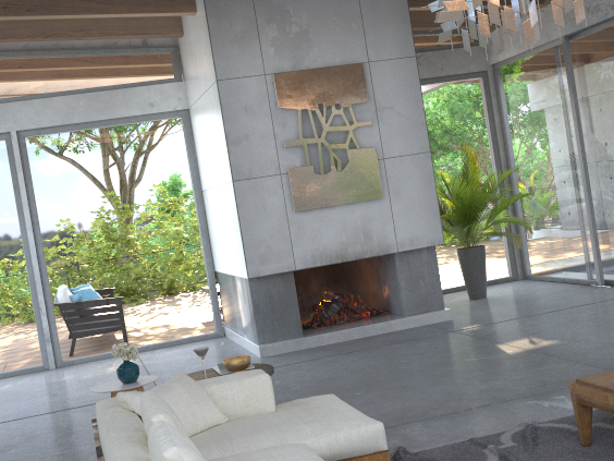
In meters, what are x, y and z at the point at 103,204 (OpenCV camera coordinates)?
(-2.31, -0.30, 11.04)

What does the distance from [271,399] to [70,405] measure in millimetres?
3443

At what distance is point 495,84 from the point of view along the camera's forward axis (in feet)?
39.8

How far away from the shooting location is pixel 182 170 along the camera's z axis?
36.9 feet

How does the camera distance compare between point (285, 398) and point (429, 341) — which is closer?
point (285, 398)

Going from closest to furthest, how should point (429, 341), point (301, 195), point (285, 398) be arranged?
point (285, 398)
point (429, 341)
point (301, 195)

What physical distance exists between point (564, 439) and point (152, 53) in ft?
25.0

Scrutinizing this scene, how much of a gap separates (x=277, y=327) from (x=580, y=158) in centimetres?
383

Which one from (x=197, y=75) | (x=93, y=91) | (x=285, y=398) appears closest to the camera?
(x=285, y=398)

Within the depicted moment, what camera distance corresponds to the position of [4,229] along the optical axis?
10771 millimetres

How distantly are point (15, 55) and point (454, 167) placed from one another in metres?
5.38

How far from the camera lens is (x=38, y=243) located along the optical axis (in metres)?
10.8

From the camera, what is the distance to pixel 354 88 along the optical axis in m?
9.48

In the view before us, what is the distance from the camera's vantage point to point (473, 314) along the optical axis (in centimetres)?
991

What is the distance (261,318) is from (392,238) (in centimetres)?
152

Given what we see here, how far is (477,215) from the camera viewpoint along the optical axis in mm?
10830

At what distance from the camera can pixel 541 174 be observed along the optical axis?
37.3 ft

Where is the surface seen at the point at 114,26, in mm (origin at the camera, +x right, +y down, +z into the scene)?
(-2085, -2211, 10507)

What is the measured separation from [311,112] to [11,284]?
4.02 meters

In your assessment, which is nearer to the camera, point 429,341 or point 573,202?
point 429,341

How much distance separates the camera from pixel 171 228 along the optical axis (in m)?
11.2

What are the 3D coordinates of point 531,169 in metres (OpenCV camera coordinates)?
(2.71, -0.74, 11.60)
